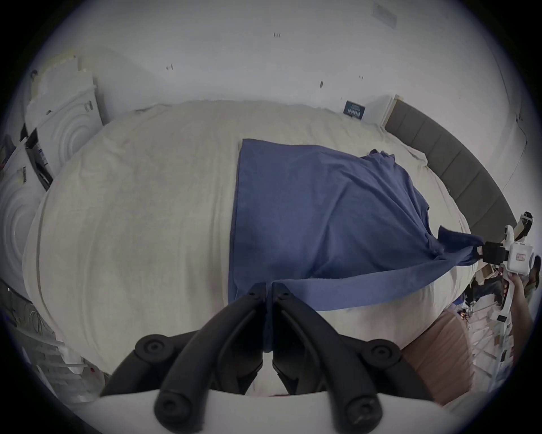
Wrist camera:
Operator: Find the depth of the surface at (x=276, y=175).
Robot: Approx. 346 millimeters
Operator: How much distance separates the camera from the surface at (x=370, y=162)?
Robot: Approx. 449 millimeters
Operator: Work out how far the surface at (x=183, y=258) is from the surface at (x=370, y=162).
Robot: Approx. 576 millimeters
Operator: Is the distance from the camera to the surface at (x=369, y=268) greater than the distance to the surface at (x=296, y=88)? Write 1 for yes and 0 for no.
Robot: 0
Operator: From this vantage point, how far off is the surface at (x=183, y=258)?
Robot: Approx. 216 millimeters
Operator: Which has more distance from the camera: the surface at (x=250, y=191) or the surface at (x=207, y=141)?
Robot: The surface at (x=207, y=141)
